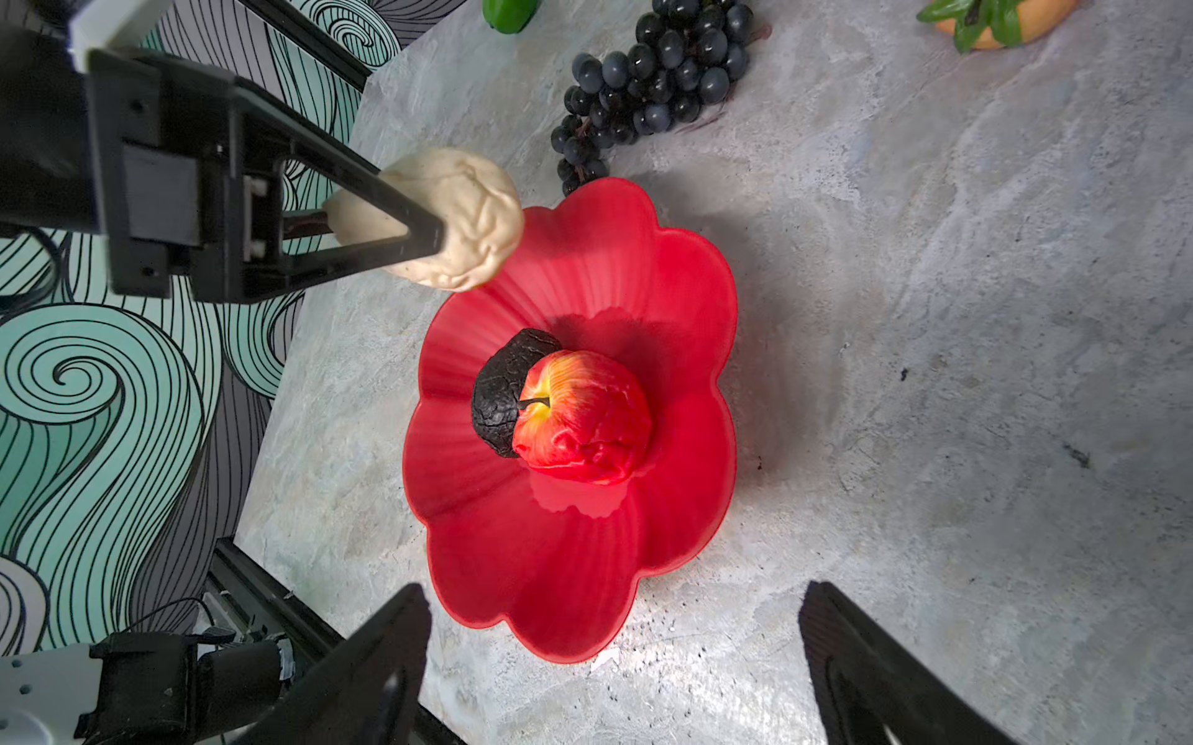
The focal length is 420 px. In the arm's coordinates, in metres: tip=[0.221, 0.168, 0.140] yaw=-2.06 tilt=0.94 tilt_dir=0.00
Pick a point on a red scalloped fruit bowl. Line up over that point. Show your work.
Red scalloped fruit bowl: at (544, 549)
Going straight down, the gripper lands at: (762, 564)
Offset right in the picture ≈ -0.123 m
Offset up in the picture ≈ 0.001 m
Picture right, in the arm's axes = (cos(yaw), sin(yaw)) = (cos(-2.06), sin(-2.06)) = (-0.470, -0.883)
Picture up, in the arm's axes = (-sin(yaw), cos(yaw)) = (0.883, -0.470)
Move = offset right · picture right + offset up · picture up = -0.123 · (-0.470, -0.883) + 0.001 · (0.883, -0.470) = (0.059, 0.108) m
New position = tip + move = (0.221, 0.168) + (0.059, 0.108) = (0.280, 0.276) m
Distance to move = √(0.059² + 0.108²) = 0.123 m
Lined up before moving (within 0.02 m)? 0.123 ≥ 0.02, so no
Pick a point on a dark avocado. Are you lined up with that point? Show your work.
Dark avocado: at (503, 374)
Going straight down, the gripper lands at: (762, 564)
Offset right in the picture ≈ -0.137 m
Offset up in the picture ≈ 0.099 m
Picture right, in the arm's axes = (cos(yaw), sin(yaw)) = (cos(-2.06), sin(-2.06)) = (-0.470, -0.883)
Picture up, in the arm's axes = (-sin(yaw), cos(yaw)) = (0.883, -0.470)
Move = offset right · picture right + offset up · picture up = -0.137 · (-0.470, -0.883) + 0.099 · (0.883, -0.470) = (0.152, 0.074) m
New position = tip + move = (0.221, 0.168) + (0.152, 0.074) = (0.373, 0.242) m
Distance to move = √(0.152² + 0.074²) = 0.169 m
Lined up (within 0.02 m)? 0.169 ≥ 0.02, so no
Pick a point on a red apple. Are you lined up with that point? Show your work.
Red apple: at (581, 430)
Going straight down, the gripper lands at: (762, 564)
Offset right in the picture ≈ -0.065 m
Offset up in the picture ≈ 0.057 m
Picture right, in the arm's axes = (cos(yaw), sin(yaw)) = (cos(-2.06), sin(-2.06)) = (-0.470, -0.883)
Picture up, in the arm's axes = (-sin(yaw), cos(yaw)) = (0.883, -0.470)
Move = offset right · picture right + offset up · picture up = -0.065 · (-0.470, -0.883) + 0.057 · (0.883, -0.470) = (0.081, 0.031) m
New position = tip + move = (0.221, 0.168) + (0.081, 0.031) = (0.302, 0.199) m
Distance to move = √(0.081² + 0.031²) = 0.087 m
Lined up (within 0.02 m)? 0.087 ≥ 0.02, so no
